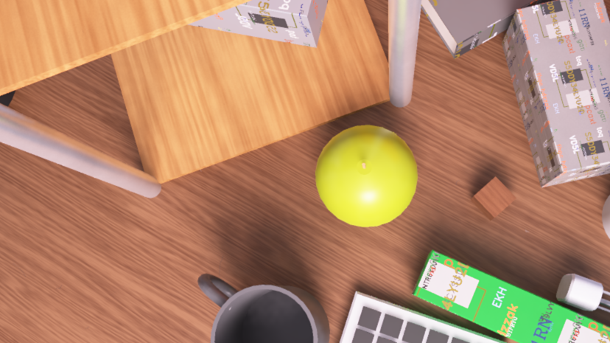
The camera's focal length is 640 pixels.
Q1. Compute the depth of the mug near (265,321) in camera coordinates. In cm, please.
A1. Approx. 55.0 cm.

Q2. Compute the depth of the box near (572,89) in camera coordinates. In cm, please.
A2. Approx. 48.4 cm.

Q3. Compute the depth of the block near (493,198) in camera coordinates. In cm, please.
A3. Approx. 52.4 cm.

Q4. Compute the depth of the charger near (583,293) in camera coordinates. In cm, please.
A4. Approx. 48.9 cm.

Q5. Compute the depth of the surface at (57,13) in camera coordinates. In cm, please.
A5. Approx. 33.0 cm.

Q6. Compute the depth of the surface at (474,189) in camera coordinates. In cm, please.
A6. Approx. 55.1 cm.

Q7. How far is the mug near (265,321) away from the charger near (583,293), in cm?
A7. Approx. 25.7 cm.

